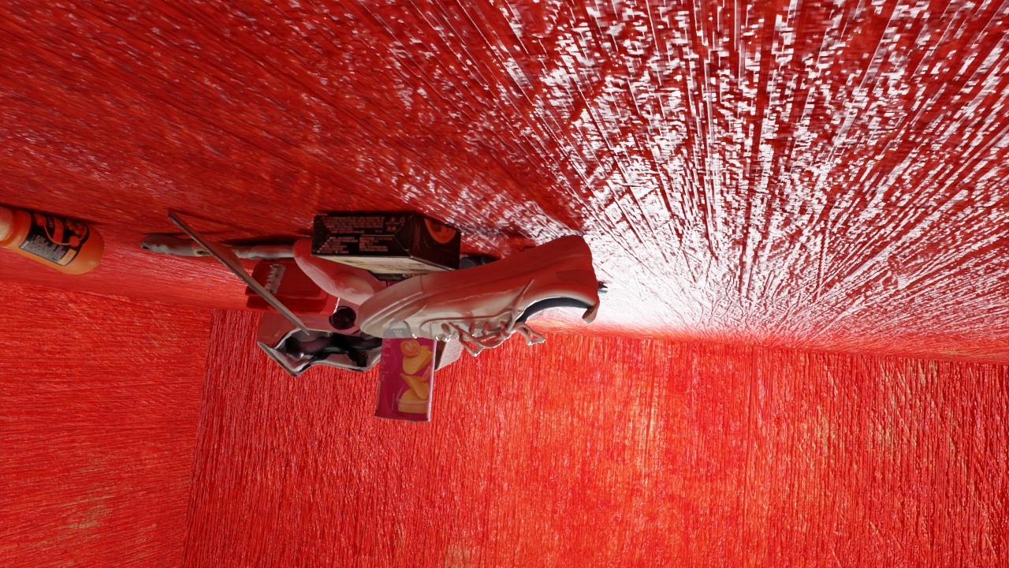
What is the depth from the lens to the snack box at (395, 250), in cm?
73.1
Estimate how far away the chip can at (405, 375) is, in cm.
89.8
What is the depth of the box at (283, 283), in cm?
96.1
